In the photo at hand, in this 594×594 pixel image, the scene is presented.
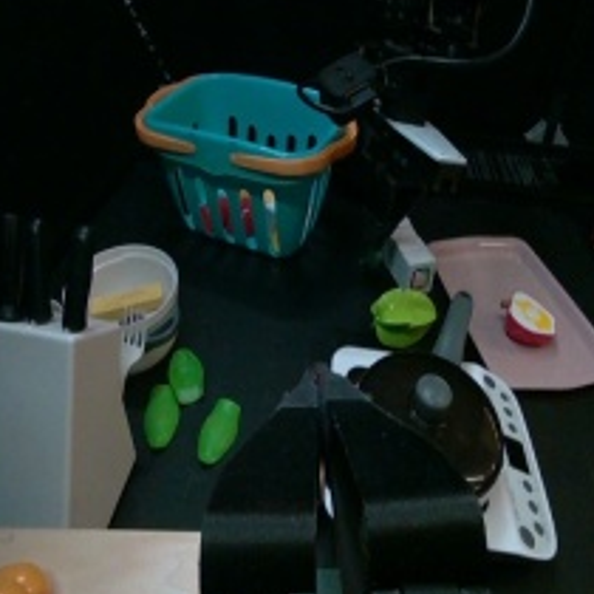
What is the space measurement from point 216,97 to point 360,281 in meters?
0.319

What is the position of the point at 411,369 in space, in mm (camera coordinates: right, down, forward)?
(98, 46, 380)

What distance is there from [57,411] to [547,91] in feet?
2.972

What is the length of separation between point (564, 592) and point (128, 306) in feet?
1.479

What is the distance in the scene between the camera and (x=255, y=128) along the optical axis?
0.699m

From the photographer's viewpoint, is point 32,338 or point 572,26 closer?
point 32,338

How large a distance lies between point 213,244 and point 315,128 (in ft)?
0.642

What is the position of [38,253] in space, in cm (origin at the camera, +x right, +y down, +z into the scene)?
(-18.1, -2.3, 30.7)

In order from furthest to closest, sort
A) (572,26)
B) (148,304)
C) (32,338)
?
(572,26) → (148,304) → (32,338)

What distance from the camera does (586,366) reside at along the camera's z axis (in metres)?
0.503

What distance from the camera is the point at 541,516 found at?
35.7 centimetres

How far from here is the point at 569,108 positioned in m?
0.855

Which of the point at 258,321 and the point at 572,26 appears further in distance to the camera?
the point at 572,26

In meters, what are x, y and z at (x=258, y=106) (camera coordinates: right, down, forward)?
(-0.059, -0.219, 0.687)

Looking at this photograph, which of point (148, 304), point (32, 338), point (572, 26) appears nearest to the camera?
point (32, 338)

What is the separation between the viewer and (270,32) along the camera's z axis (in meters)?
0.818

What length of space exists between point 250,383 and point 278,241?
169mm

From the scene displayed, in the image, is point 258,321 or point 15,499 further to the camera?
point 258,321

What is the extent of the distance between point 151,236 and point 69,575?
432 mm

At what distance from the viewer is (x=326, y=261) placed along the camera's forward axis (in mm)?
603

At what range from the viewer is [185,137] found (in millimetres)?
539

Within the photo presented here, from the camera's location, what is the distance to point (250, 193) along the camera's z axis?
55.0 cm

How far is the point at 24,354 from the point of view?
299 millimetres
